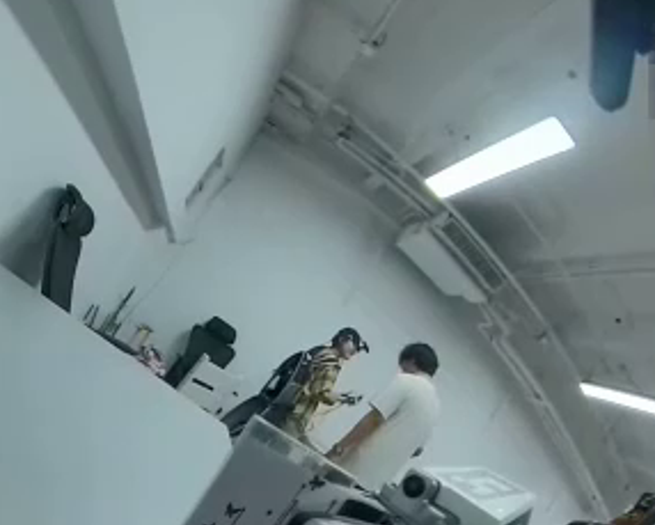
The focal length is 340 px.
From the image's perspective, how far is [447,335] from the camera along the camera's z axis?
3.914m

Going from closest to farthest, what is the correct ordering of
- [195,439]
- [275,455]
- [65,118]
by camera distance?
1. [275,455]
2. [195,439]
3. [65,118]

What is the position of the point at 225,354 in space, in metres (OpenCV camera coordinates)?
(-0.874, 0.794, 2.945)

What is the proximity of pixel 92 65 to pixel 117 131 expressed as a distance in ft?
1.341

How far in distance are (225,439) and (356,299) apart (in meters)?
2.858

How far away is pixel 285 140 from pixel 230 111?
59.71 inches

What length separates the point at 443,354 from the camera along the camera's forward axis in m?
3.868

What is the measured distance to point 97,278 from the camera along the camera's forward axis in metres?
1.877

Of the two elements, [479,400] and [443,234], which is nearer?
[443,234]

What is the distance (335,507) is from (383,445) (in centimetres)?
186.0

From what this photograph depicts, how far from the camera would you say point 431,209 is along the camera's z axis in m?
3.326

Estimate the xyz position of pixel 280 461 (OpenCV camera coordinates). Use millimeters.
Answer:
(-17, 93, 148)

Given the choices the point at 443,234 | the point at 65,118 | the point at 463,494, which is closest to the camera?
the point at 463,494

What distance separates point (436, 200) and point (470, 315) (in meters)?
1.441

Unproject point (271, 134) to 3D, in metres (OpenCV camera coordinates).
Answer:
(-0.481, -1.271, 3.547)

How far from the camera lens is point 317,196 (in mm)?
3609

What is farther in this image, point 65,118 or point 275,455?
point 65,118

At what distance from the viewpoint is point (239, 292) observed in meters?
3.195

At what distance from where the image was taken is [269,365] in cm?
318.1

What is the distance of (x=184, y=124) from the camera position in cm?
152.4

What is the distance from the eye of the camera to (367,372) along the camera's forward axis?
3.522 metres

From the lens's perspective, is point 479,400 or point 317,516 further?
point 479,400

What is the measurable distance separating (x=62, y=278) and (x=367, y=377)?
3.049 m
